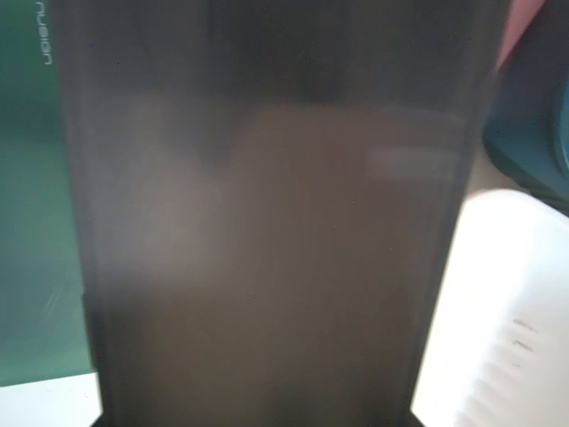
So how far away from us is point (520, 94) in this picture (centimetres)? Digits only.

21.0

Find the depth of point (565, 199). [centimetres] Digits only.

22.6

Camera-to-point (62, 405) range (centimetres)? Digits only.

19.3

